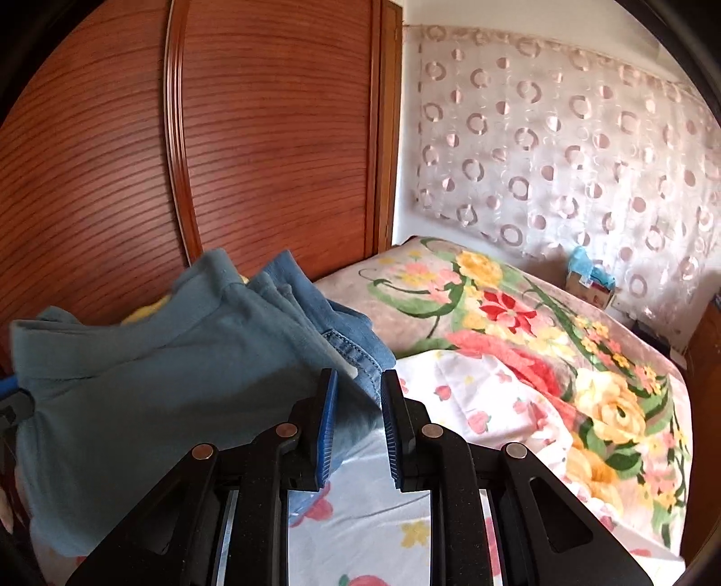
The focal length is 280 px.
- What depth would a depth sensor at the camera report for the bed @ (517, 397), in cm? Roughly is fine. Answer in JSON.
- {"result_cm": 47}
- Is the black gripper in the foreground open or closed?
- The gripper is open, with a gap between its two fingertips.
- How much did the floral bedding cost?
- The photo can't show what the floral bedding cost, so I can't tell.
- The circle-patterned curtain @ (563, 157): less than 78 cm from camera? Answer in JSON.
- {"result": false}
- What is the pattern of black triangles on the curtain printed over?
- The curtain doesn't have black triangles; it has circles and rings on a pale background.
